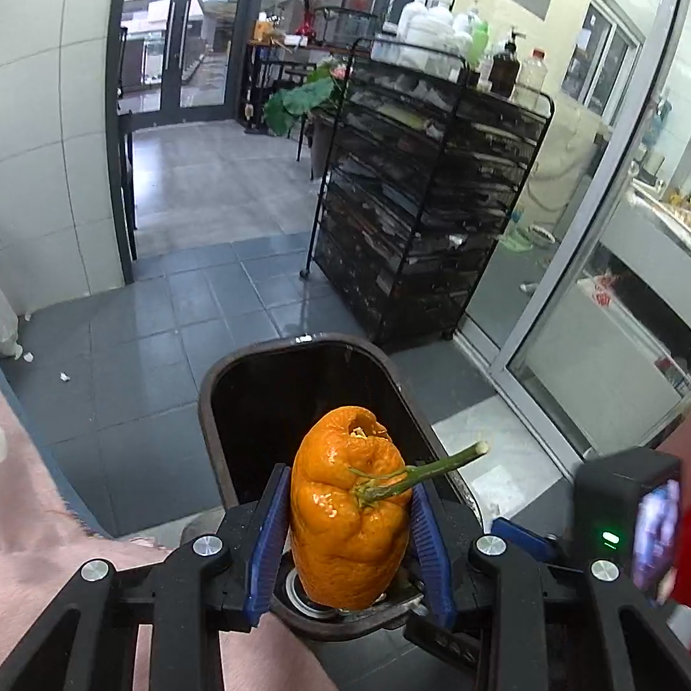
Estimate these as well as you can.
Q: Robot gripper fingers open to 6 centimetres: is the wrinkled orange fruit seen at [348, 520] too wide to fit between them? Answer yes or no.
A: no
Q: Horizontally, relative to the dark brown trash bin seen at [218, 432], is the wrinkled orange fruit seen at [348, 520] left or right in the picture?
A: right
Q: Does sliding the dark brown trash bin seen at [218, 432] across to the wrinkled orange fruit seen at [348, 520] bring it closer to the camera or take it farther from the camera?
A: closer
